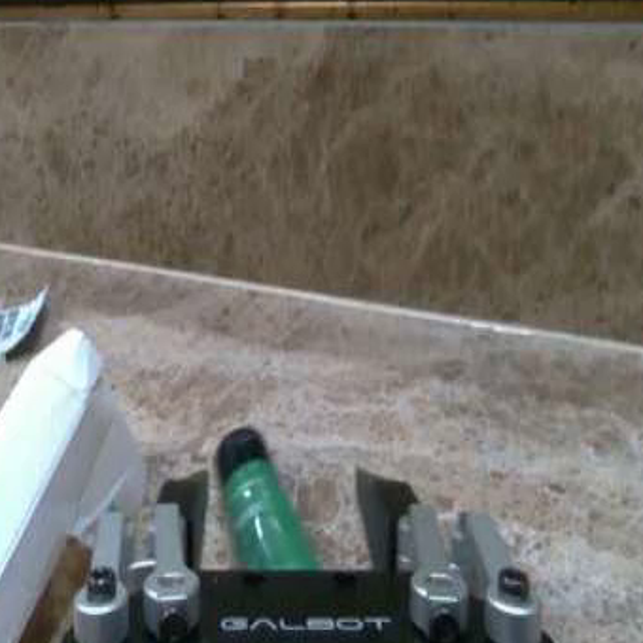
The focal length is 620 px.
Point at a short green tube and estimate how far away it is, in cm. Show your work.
Location: (261, 513)
Endpoints: (227, 522), (287, 494)
Size in the image = √((287 − 227)² + (522 − 494)²) = 66 px
Physical size ≈ 2.5 cm
Depth = focal length × physical size ÷ size in the image = 620 × 2.5 ÷ 66 = 23.5 cm
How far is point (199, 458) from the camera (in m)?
0.286
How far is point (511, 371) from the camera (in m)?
0.313
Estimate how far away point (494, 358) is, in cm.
32.2
